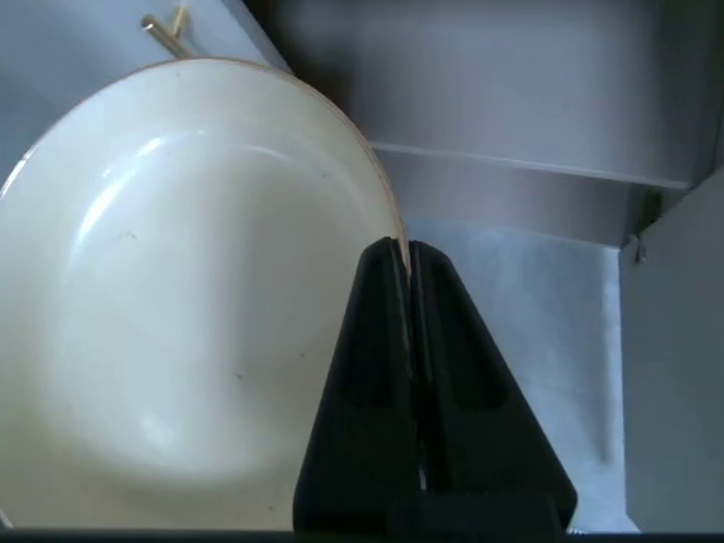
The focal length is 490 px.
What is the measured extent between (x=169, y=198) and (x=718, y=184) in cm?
43.1

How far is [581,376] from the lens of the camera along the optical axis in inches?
34.11

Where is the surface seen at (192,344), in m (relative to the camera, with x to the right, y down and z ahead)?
(-0.062, 0.027, 0.181)

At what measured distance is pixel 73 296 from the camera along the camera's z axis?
18.0 centimetres

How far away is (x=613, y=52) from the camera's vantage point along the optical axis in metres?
0.48

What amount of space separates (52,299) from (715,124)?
0.55 meters

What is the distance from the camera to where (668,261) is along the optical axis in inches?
20.85

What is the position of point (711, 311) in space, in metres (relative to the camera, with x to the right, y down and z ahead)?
(0.298, 0.034, 0.416)

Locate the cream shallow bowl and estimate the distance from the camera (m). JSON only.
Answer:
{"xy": [174, 302], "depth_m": 0.182}

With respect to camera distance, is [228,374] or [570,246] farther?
[570,246]

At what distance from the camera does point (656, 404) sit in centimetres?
55.9

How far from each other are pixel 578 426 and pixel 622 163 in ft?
1.77

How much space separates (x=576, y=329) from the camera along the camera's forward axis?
34.61 inches

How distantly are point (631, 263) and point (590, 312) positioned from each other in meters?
0.21

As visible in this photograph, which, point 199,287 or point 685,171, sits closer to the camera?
point 199,287

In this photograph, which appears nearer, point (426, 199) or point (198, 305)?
point (198, 305)

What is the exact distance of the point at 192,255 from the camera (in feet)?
0.59

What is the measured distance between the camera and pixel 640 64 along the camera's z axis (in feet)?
1.57
